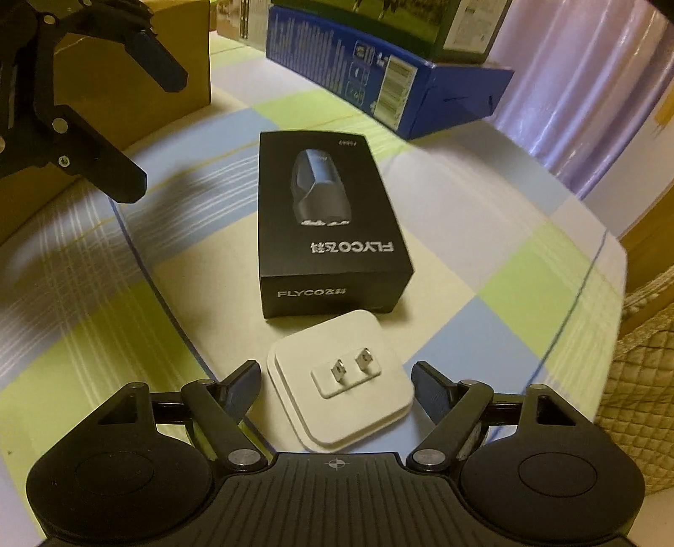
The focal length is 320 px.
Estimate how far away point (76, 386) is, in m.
0.129
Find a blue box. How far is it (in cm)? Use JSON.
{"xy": [417, 97], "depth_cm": 25.1}
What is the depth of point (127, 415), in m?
0.069
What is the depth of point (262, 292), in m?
0.152
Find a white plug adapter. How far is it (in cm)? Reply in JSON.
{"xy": [338, 377], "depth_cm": 12.1}
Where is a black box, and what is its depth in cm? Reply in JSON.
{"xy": [331, 244], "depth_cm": 15.1}
